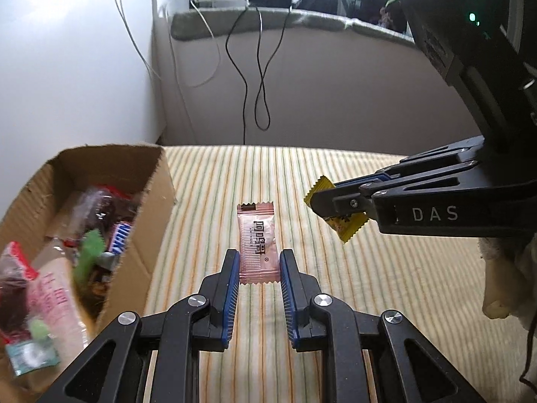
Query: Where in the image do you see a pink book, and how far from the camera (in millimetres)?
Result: I don't see a pink book.
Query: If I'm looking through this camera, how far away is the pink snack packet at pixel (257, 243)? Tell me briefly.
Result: That's 123 millimeters.
